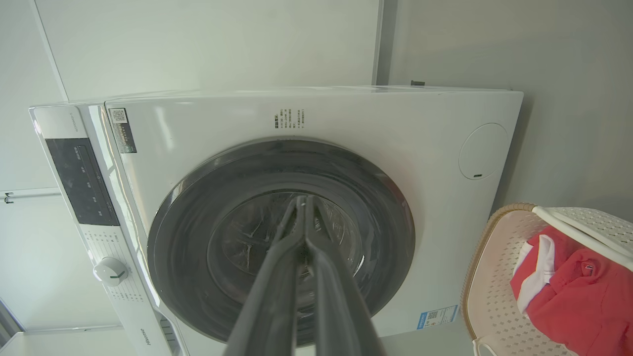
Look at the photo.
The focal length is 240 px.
(1) whats closer to the camera point (x=47, y=55) or point (x=173, y=105)
Solution: Point (x=173, y=105).
(2) what depth is point (x=131, y=65) at
Answer in metres.
Solution: 0.913 m.
(3) Estimate the camera's range to point (x=546, y=293). Answer in metres.
Solution: 0.354 m.
